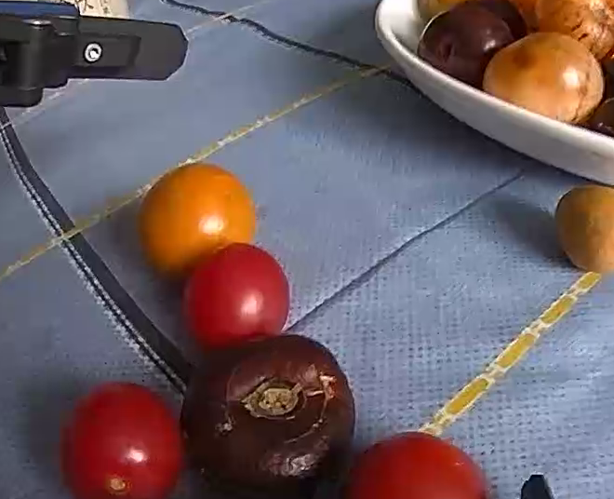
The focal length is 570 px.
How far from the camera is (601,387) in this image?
13.6 centimetres

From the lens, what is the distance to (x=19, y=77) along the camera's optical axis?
12.1cm

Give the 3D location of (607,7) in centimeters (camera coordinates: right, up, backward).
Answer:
(11.7, 10.7, -20.1)

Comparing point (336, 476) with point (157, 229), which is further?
point (157, 229)

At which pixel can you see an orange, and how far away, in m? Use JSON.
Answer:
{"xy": [197, 216], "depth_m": 0.165}

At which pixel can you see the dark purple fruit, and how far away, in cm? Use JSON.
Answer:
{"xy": [270, 421], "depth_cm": 12.3}

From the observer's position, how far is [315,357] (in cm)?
13.6

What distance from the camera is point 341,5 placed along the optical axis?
14.79 inches

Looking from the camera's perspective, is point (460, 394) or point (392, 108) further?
point (392, 108)

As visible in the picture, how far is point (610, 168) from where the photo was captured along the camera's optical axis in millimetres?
167

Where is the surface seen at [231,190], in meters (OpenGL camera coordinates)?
(-0.023, 0.018, -0.174)

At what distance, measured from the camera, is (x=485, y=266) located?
0.174 m

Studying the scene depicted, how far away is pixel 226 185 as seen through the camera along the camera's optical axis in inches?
6.87

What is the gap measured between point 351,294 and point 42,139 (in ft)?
0.715

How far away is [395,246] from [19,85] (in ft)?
0.409

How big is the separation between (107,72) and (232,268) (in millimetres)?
74

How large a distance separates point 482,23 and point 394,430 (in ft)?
0.546

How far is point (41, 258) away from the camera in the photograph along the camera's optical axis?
21.3cm

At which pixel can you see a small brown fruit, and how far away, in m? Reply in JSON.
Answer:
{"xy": [597, 227], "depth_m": 0.154}

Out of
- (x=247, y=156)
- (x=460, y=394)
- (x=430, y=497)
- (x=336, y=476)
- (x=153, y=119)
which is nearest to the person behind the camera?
(x=430, y=497)

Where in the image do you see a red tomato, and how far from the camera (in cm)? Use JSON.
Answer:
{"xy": [121, 449], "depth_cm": 11.4}
